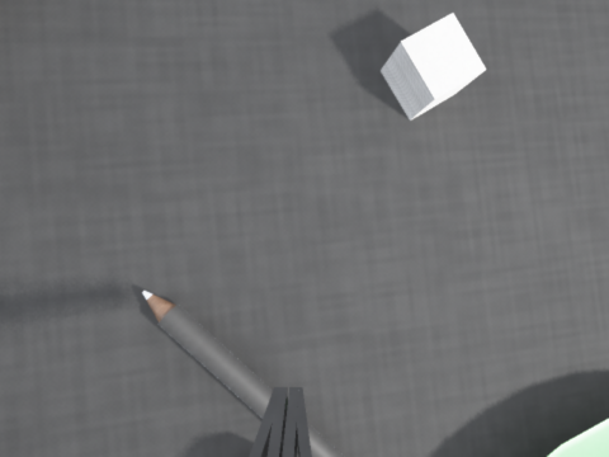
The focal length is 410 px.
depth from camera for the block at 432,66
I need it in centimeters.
around 15.7cm
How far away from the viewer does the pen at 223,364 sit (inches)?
around 6.1in
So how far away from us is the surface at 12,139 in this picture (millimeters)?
around 160mm
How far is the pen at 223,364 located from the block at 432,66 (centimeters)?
around 13.7cm
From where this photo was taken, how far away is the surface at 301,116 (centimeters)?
around 17.5cm
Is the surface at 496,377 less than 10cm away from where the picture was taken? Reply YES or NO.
NO
